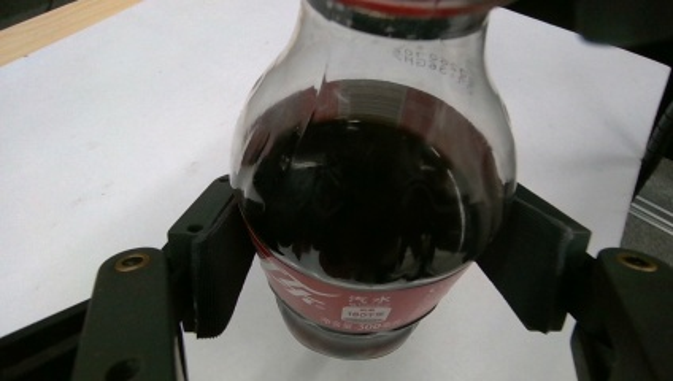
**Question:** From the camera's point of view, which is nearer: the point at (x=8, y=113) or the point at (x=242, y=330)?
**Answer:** the point at (x=242, y=330)

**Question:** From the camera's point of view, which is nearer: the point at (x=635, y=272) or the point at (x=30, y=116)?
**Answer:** the point at (x=635, y=272)

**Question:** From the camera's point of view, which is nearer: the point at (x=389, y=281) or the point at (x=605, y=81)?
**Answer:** the point at (x=389, y=281)

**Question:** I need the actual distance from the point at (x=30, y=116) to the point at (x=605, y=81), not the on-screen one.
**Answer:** 519 mm

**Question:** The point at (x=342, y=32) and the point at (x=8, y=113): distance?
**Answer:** 343 mm

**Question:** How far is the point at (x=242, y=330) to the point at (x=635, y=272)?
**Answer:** 182 mm

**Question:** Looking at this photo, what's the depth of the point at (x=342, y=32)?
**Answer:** 58 mm

